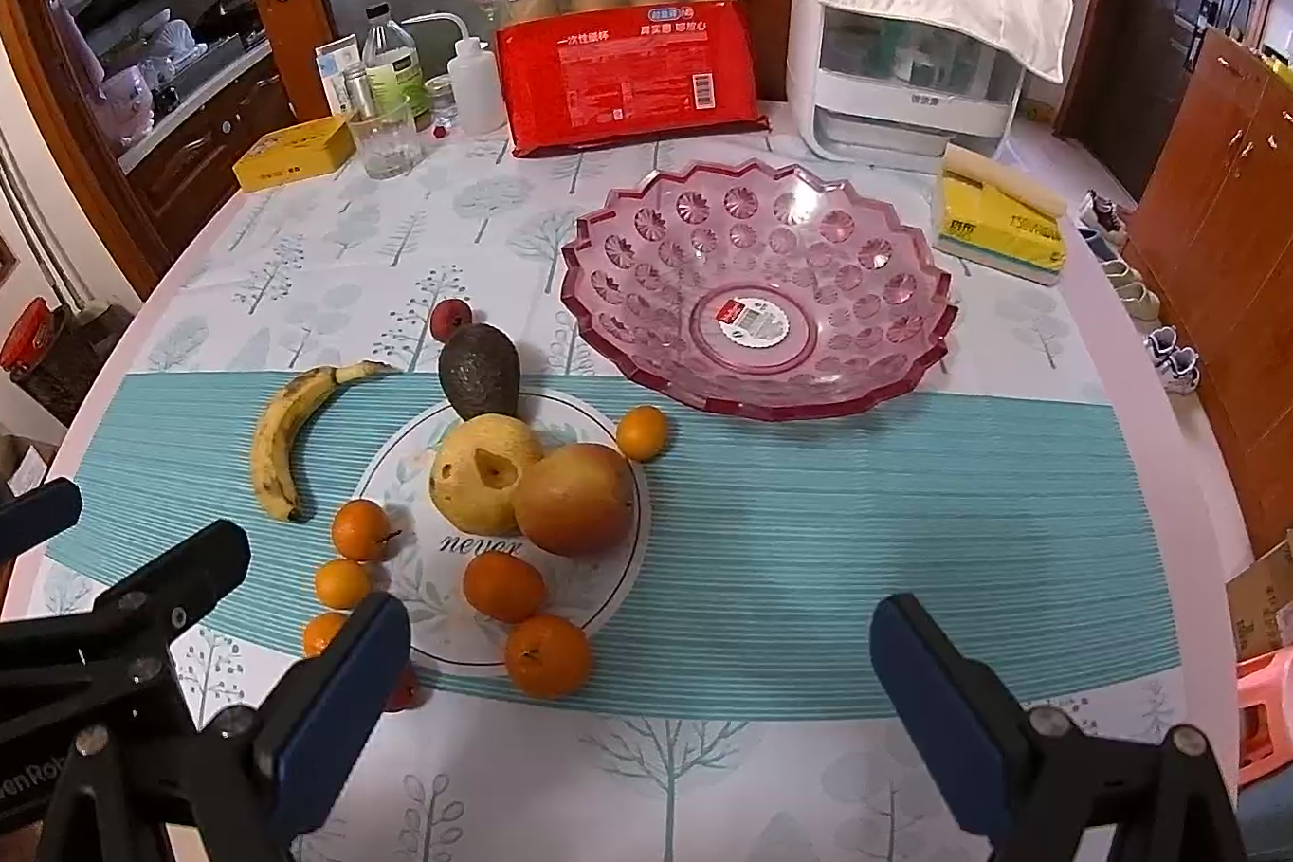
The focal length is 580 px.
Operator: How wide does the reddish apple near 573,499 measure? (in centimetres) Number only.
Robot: 6.5
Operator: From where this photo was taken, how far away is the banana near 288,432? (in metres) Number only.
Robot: 0.380
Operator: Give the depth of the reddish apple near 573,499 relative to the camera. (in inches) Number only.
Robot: 11.5
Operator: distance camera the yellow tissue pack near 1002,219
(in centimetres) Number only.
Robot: 44.2
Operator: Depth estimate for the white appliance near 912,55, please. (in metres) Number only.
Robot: 0.460
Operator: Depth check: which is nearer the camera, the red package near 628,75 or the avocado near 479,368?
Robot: avocado
